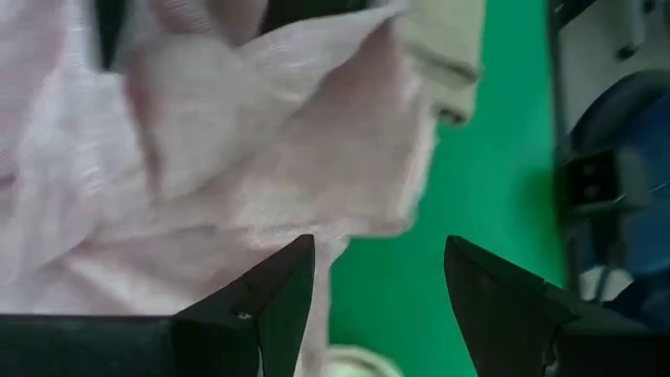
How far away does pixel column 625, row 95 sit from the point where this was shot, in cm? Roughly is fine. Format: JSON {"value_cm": 60}
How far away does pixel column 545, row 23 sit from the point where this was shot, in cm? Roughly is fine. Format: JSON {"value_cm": 34}
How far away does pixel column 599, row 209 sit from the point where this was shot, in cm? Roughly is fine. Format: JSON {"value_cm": 25}
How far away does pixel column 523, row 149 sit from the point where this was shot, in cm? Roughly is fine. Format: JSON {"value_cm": 29}
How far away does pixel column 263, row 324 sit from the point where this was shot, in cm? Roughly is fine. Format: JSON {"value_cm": 6}
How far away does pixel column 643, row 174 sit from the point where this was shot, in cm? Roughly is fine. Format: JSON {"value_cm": 24}
